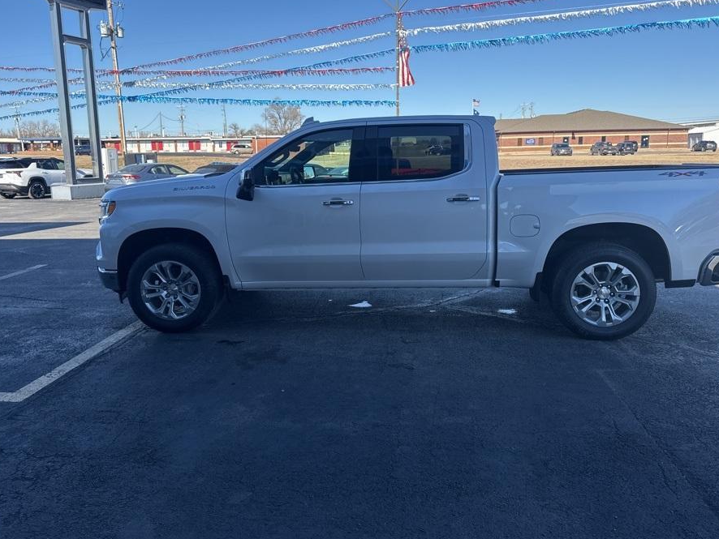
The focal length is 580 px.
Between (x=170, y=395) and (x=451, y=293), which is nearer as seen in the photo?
(x=170, y=395)

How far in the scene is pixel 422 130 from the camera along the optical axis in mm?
5241

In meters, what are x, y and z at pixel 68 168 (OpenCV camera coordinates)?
(-11.19, -3.88, 22.23)

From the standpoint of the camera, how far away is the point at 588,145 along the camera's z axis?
77114 mm

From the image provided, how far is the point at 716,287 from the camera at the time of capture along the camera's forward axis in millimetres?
7141

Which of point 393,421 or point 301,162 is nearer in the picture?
point 393,421

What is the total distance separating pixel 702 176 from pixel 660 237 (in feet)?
2.00

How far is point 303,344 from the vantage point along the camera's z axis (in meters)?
5.25

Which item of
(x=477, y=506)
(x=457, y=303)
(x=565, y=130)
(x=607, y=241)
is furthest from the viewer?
(x=565, y=130)

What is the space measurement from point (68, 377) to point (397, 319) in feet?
9.89

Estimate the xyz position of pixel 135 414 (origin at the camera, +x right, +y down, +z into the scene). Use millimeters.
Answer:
(-1512, 977, 3936)

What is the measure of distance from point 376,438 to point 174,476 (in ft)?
3.87

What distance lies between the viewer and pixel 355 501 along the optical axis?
2942mm

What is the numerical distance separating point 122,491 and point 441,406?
2031 mm

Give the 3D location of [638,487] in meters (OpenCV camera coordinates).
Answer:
(1.44, 1.13, 3.00)

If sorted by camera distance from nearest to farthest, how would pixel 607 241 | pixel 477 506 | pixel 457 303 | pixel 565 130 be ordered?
pixel 477 506 < pixel 607 241 < pixel 457 303 < pixel 565 130

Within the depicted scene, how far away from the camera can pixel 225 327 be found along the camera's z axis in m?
5.82

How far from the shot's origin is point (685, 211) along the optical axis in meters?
4.87

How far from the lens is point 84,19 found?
21.3 meters

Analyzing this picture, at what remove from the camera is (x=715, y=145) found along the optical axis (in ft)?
202

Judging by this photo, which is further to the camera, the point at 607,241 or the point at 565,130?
the point at 565,130

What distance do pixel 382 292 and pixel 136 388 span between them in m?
3.38

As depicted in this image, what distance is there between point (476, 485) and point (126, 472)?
6.28ft
